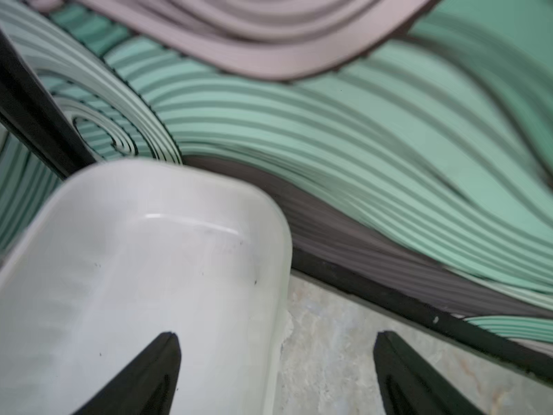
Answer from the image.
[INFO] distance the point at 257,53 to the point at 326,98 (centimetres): 4.4
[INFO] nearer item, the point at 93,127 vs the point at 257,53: point at 257,53
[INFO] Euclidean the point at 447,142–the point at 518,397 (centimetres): 25.8
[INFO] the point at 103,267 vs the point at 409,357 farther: point at 103,267
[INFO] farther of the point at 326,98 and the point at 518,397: point at 518,397
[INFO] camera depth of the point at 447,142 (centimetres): 12.8
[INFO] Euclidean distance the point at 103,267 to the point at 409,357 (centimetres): 25.6
